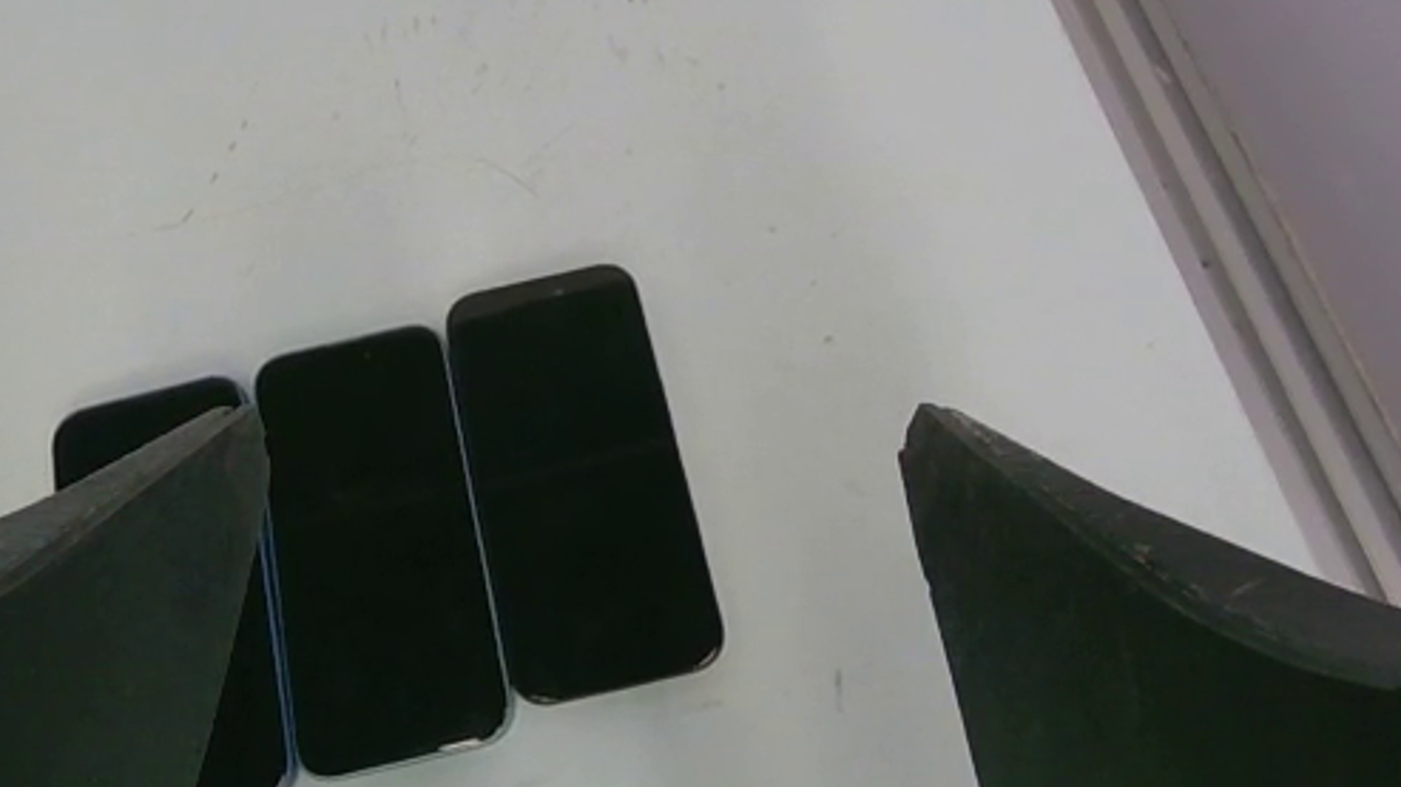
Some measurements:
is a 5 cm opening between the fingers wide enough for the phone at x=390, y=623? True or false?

false

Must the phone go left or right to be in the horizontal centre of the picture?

right

